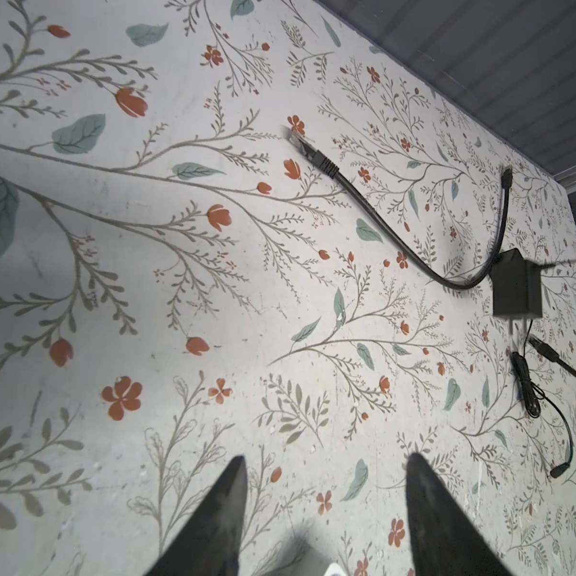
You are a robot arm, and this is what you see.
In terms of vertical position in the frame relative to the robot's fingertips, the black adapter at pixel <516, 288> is further up.
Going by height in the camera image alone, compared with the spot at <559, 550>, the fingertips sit higher.
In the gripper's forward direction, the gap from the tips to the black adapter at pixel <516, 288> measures 27.9 centimeters.
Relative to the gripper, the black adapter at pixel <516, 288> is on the right.
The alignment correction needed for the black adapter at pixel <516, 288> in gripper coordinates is 23.1 centimeters right and 8.5 centimeters down.
